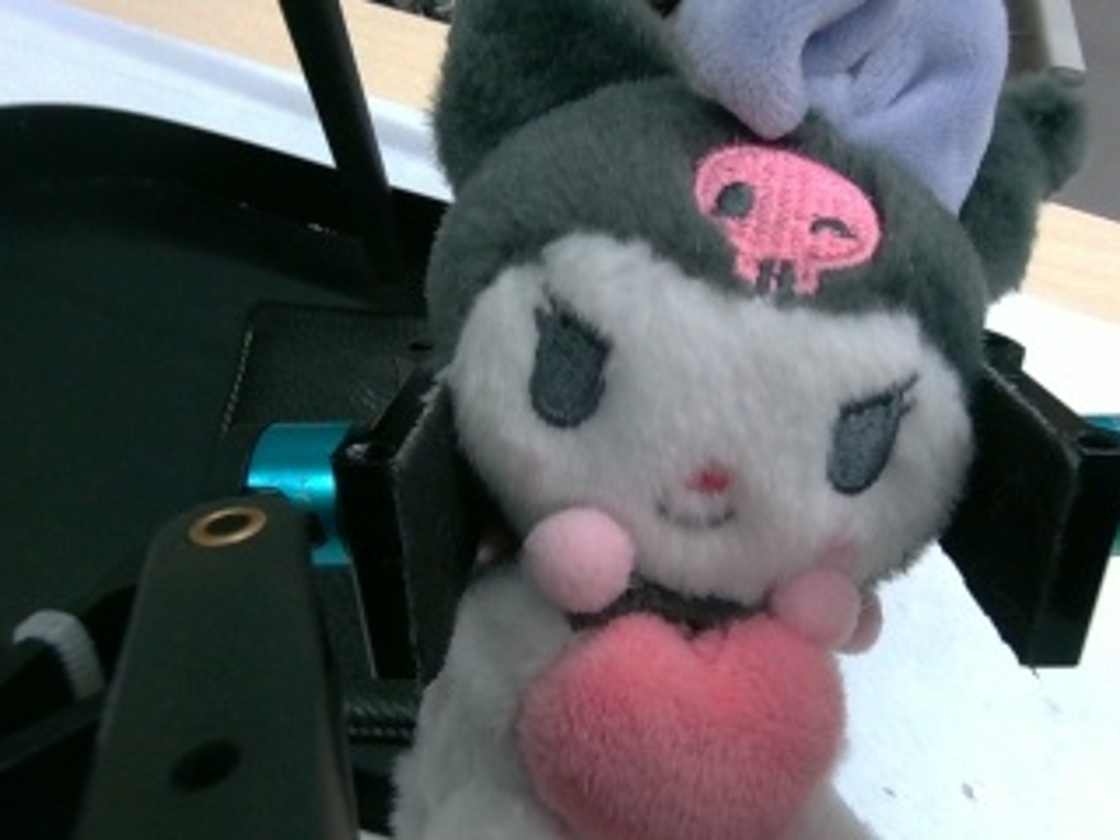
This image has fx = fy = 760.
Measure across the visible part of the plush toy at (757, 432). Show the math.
True size ≈ 6.0 cm
Opposite edges: (453, 415), (966, 445)
Size in the image = sqrt((966 - 453)^2 + (445 - 415)^2) = 514 px
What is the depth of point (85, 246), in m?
0.231
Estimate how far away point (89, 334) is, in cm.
21.8
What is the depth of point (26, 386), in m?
0.209
